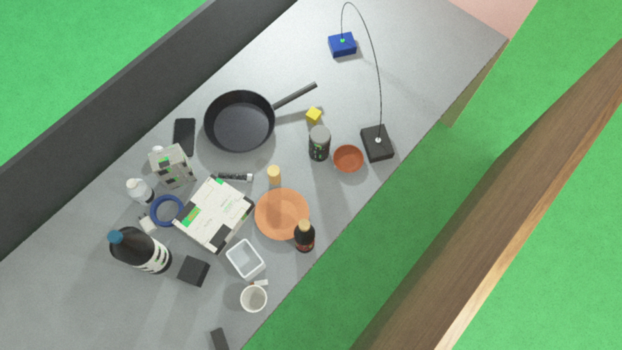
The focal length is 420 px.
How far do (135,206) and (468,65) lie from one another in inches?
49.21

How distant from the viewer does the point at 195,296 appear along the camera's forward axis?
1.232 meters

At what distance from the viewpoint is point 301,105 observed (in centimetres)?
146.9

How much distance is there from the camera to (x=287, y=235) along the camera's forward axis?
128.8cm

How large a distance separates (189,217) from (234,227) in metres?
0.140

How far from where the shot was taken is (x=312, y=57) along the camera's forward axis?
1.543 m

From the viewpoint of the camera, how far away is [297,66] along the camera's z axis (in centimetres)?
152.9

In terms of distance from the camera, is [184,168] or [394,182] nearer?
[184,168]

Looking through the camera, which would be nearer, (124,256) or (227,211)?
(124,256)

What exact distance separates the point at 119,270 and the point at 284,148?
62.8cm

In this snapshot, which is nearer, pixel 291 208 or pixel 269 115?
pixel 291 208

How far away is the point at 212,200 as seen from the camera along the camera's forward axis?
128.0 centimetres

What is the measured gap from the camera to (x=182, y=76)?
1.414 metres

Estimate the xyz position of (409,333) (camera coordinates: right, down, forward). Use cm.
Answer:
(21.6, 35.0, 93.0)

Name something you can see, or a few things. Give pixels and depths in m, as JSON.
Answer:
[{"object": "cylinder", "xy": [274, 175], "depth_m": 1.289}, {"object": "box", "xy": [193, 271], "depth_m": 1.199}, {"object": "bottle", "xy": [141, 192], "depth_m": 1.248}, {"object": "plate", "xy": [280, 212], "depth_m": 1.323}]

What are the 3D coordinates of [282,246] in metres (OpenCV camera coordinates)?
(-0.086, 0.217, 1.288)

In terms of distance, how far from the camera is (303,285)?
1.942m

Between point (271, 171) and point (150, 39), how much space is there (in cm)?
160.1
